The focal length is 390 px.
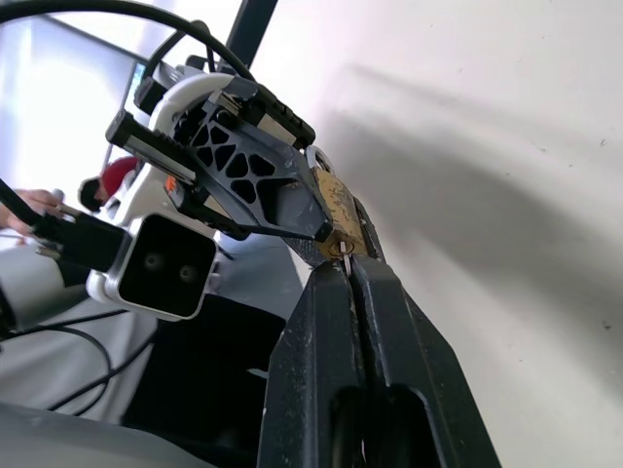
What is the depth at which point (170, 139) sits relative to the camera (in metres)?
0.146

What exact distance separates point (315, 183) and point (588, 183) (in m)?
0.103

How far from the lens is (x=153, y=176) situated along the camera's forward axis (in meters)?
0.179

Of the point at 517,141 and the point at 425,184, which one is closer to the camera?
the point at 517,141

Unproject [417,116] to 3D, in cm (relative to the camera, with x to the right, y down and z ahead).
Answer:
(6.6, -7.0, 22.8)

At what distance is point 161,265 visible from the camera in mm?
178

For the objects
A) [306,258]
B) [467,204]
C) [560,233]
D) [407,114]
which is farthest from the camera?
[407,114]

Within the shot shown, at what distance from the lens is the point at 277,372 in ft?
0.204

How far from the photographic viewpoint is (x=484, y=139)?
18.0 cm

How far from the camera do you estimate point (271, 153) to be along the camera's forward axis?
0.116m

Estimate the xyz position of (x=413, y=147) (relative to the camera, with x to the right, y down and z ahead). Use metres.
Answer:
(0.062, -0.050, 0.223)

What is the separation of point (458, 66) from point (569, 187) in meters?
0.099

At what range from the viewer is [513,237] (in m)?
0.157

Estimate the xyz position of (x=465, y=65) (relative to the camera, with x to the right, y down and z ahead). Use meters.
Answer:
(0.085, -0.089, 0.202)

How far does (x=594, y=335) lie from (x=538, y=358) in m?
0.020

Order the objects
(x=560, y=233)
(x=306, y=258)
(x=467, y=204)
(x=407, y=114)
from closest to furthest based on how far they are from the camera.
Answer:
(x=306, y=258)
(x=560, y=233)
(x=467, y=204)
(x=407, y=114)

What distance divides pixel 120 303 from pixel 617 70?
21.9cm

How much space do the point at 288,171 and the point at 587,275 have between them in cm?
10.9

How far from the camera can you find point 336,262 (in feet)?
0.278

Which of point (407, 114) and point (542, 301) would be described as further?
point (407, 114)

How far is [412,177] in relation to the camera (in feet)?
0.713

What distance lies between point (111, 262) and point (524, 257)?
179mm

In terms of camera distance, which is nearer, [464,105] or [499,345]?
[499,345]
